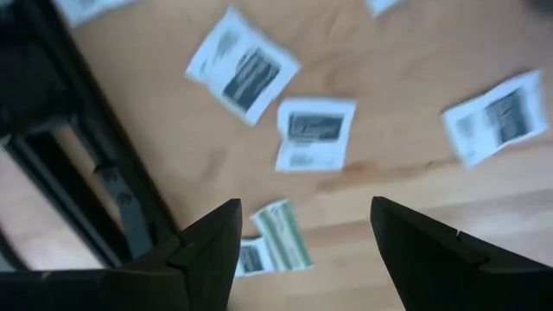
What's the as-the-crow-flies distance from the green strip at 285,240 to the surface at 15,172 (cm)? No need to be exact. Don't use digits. twenty-two centimetres
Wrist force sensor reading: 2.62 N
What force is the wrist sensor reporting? The wrist sensor is reporting a force of 2.62 N.
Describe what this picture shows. A blurry view from above shows several small white packets or papers with dark printed patches scattered on a light brown wooden-looking surface, with black gripper fingers at the bottom and a black object on the left.
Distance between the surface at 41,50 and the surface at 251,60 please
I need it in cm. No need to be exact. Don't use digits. eleven centimetres
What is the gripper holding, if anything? The gripper is not holding anything.
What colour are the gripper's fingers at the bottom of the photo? The gripper's fingers are black.
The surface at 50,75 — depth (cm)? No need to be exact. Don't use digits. fourteen centimetres
